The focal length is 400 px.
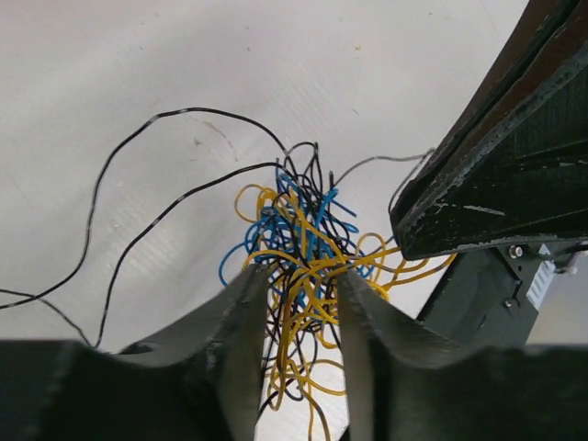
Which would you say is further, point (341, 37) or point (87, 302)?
point (341, 37)

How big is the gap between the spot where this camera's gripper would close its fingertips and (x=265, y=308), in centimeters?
3.4

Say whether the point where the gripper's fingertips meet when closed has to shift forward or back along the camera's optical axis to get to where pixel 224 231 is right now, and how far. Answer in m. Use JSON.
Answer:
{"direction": "forward", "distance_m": 0.133}

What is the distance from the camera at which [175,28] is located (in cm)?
28.1

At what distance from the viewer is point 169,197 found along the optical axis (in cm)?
26.8

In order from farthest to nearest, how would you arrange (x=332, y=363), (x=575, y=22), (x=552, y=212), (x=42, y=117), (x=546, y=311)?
(x=546, y=311) → (x=332, y=363) → (x=42, y=117) → (x=552, y=212) → (x=575, y=22)

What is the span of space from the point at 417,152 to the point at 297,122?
12.7cm

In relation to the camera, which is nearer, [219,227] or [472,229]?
[472,229]

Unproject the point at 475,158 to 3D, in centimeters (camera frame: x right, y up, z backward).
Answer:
(4.6, 1.6, -10.1)

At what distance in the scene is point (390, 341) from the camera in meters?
0.08

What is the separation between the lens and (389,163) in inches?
14.03

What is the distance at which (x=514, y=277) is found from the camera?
42.1 cm

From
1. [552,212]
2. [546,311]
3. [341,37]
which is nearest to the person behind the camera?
[552,212]

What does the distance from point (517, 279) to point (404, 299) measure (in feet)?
0.53

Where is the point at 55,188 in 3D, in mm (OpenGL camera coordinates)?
(-141, 19, -238)

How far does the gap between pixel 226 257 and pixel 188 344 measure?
0.21 meters

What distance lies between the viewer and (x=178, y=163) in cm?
27.2

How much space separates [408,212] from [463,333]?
1.039 feet

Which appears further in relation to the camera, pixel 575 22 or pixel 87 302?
pixel 87 302

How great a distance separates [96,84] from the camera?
0.25 m

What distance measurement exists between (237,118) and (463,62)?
0.27 metres

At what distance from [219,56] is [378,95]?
0.15m

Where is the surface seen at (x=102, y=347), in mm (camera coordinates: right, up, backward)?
(-115, -76, -241)

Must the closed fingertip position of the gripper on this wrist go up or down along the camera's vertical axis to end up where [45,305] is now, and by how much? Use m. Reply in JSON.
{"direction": "down", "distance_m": 0.030}

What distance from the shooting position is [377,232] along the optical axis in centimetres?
34.2

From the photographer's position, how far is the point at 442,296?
14.65 inches

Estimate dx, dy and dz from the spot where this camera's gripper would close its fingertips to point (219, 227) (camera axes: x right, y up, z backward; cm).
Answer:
(-5.5, 1.4, -13.1)
